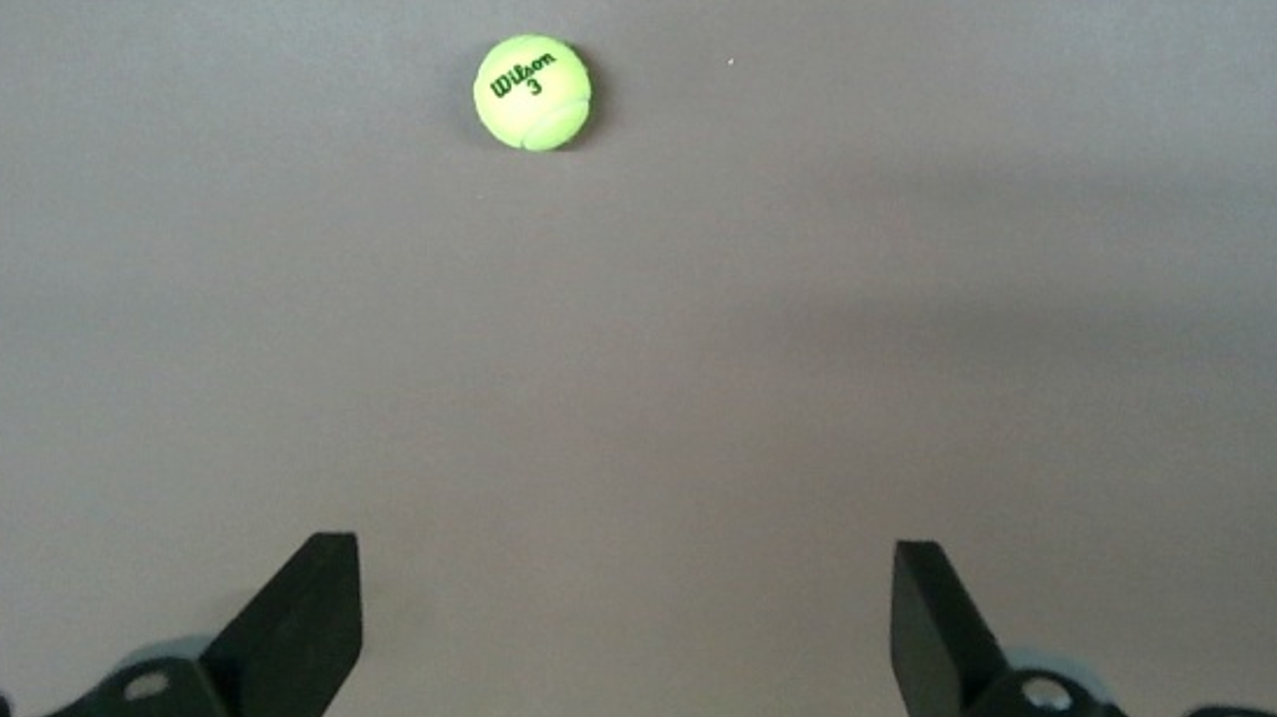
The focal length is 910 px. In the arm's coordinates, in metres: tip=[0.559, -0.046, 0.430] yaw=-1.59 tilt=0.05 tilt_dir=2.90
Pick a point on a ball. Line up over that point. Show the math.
Ball: pixel (533, 92)
Going straight down, the gripper lands at: (676, 250)
Error right in the image ≈ -0.079 m
Error up in the image ≈ 0.102 m
Image right, in the arm's axes = (cos(yaw), sin(yaw)) = (cos(-1.59), sin(-1.59)) = (-0.019, -1.000)
Image up, in the arm's axes = (-sin(yaw), cos(yaw)) = (1.000, -0.019)
Move = error right × image right + error up × image up = -0.079 × (-0.019, -1.000) + 0.102 × (1.000, -0.019) = (0.104, 0.077) m
New position = tip + move = (0.559, -0.046) + (0.104, 0.077) = (0.663, 0.031) m
Length of the move = √(0.104² + 0.077²) = 0.129 m
Lined up to begin with (within 0.02 m)? 0.129 ≥ 0.02, so no
